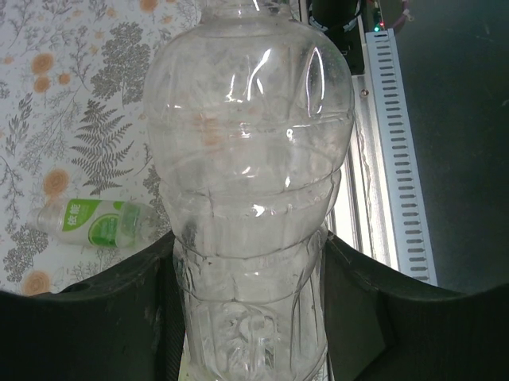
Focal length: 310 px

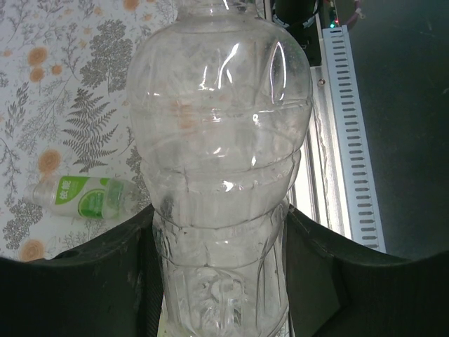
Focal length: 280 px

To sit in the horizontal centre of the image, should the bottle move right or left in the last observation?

right

